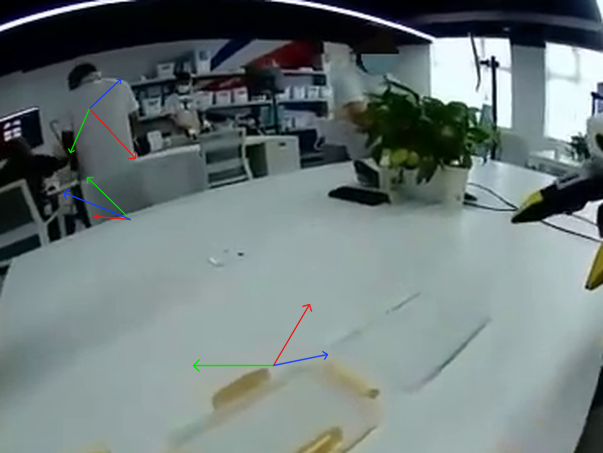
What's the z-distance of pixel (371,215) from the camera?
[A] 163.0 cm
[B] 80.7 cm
[B] 80.7 cm
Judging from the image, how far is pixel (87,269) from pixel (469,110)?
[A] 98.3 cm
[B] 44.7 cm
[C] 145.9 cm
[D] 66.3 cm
[A] 98.3 cm
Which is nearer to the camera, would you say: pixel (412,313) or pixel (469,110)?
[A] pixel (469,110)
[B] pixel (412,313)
[B] pixel (412,313)
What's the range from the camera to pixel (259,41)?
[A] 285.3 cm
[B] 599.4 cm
[B] 599.4 cm
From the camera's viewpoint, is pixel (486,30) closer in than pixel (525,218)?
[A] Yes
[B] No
[B] No
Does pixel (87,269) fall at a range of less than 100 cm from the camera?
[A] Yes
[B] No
[A] Yes
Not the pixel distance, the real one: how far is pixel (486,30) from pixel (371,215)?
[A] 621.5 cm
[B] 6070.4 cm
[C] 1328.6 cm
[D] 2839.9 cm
[A] 621.5 cm
